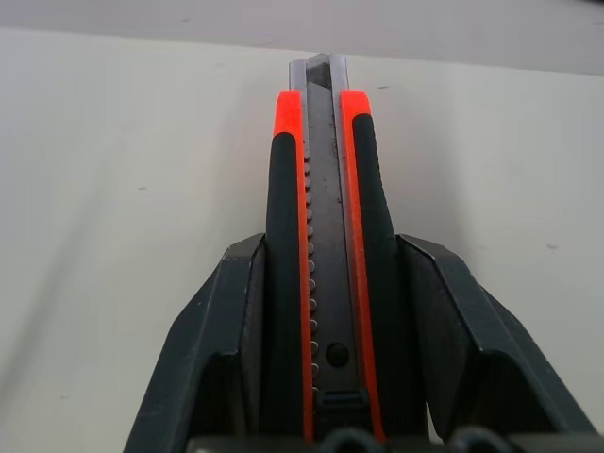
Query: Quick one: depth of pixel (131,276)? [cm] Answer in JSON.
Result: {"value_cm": 10.1}
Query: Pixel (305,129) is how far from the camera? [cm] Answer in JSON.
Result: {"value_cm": 11.4}
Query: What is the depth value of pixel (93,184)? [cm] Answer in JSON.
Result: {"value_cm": 11.9}
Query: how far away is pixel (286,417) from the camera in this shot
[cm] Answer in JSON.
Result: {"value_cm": 7.1}
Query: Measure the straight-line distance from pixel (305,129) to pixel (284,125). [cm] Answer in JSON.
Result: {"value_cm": 0.8}
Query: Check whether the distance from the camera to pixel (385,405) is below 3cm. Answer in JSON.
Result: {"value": false}
